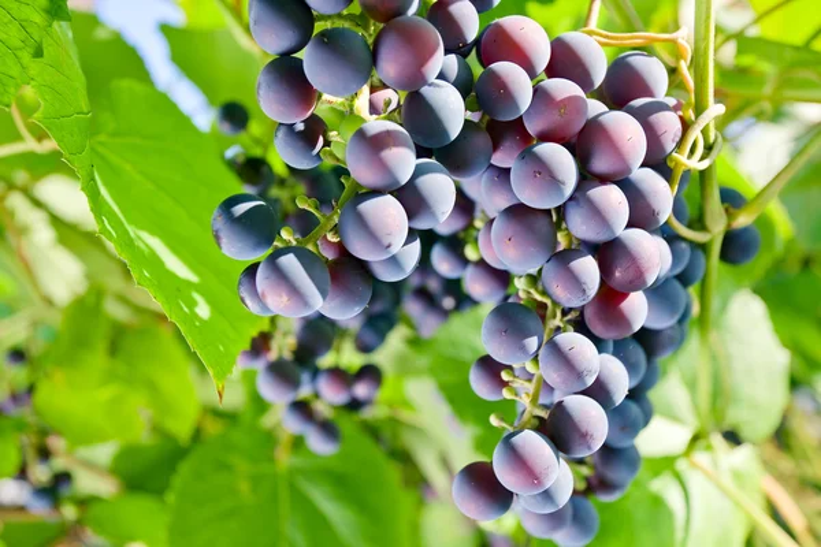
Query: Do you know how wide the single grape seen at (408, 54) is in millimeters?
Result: About 15 mm.
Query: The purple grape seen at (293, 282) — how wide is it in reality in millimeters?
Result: Around 15 mm across.
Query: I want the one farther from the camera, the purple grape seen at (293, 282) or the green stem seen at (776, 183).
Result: That's the green stem.
